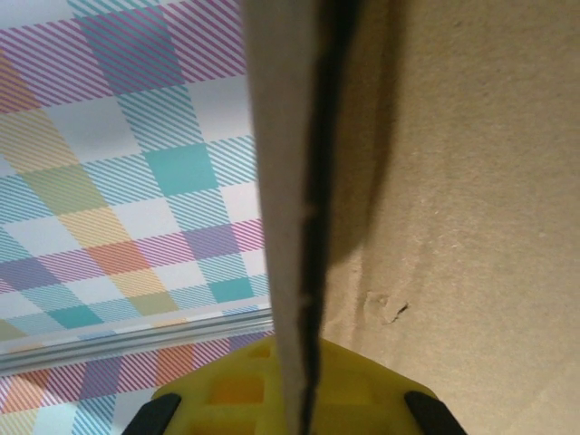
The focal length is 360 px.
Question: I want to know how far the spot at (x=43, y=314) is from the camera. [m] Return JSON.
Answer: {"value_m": 0.755}

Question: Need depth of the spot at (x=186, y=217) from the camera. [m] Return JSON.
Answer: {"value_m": 0.600}

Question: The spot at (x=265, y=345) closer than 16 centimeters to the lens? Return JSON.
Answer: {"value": true}

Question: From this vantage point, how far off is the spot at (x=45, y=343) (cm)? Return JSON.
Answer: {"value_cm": 85.0}

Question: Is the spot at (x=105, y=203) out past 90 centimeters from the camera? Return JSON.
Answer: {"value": false}

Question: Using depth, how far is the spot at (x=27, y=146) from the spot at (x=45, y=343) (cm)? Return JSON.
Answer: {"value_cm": 60.6}

